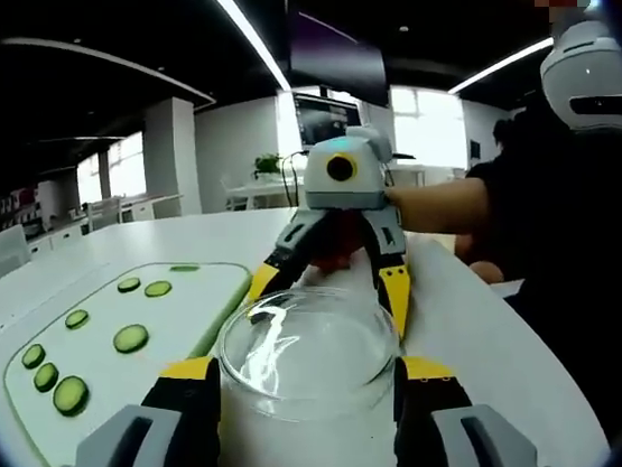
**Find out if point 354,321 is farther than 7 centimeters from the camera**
Yes.

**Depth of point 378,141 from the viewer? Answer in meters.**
0.211

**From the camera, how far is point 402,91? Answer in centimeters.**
408.5

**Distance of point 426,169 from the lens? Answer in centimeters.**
434.0

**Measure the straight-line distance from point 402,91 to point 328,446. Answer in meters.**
5.435

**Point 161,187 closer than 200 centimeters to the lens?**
No.

